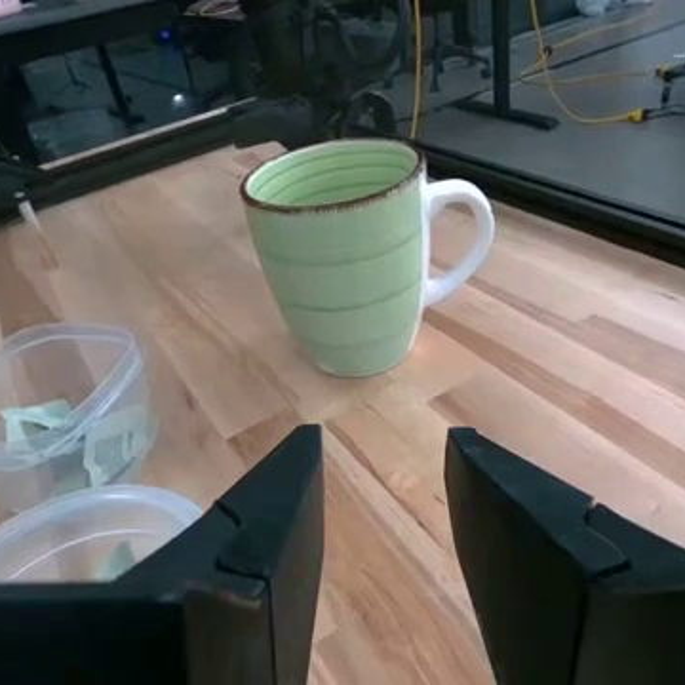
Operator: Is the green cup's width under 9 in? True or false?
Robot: True
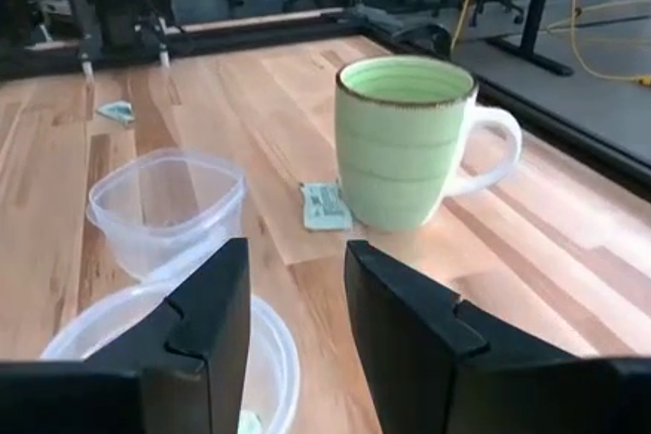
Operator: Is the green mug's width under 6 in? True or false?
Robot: True
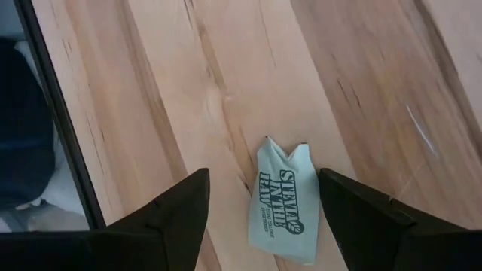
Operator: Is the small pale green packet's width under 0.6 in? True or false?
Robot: False
